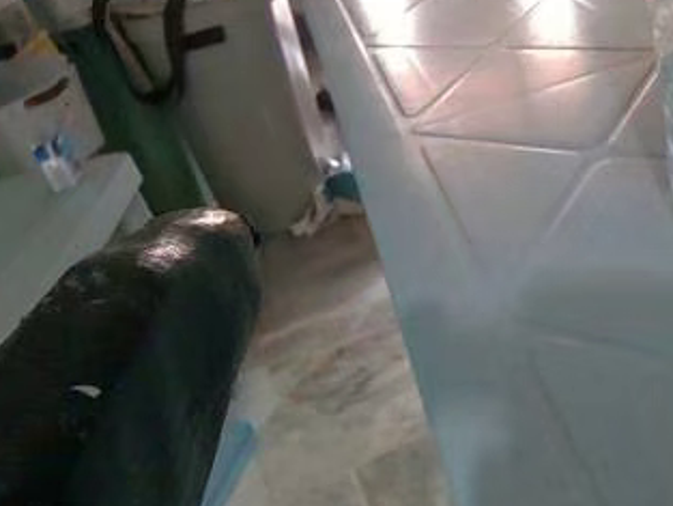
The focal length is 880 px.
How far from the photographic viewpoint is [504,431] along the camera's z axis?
22.2 centimetres

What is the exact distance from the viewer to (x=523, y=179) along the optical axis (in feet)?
1.10

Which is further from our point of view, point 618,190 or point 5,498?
point 618,190

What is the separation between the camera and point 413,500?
1193 mm

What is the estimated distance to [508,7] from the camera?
544 mm

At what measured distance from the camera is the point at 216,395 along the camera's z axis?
3.56 inches

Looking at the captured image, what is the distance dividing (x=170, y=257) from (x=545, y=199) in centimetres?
25.0

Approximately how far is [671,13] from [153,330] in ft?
0.65

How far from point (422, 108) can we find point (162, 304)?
1.215ft

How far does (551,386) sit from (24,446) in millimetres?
185

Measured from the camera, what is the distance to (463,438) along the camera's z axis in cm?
22.4

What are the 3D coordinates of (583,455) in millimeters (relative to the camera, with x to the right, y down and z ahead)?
(59, 49, 206)

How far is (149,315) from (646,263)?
218mm

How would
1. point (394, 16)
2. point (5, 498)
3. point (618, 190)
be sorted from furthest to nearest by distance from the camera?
point (394, 16), point (618, 190), point (5, 498)

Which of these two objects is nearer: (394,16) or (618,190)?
(618,190)

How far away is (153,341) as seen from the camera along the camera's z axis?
0.08 m

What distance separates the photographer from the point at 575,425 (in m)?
0.22

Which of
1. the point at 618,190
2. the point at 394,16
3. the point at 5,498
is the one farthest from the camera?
the point at 394,16

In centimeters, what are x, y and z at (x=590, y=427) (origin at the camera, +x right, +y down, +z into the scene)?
(6.3, 4.4, 21.4)

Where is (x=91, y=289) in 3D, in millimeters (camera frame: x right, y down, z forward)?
(-21, 3, 79)

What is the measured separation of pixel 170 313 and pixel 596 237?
0.23m

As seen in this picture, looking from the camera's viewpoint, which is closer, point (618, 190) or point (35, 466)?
point (35, 466)

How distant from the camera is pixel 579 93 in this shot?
394mm
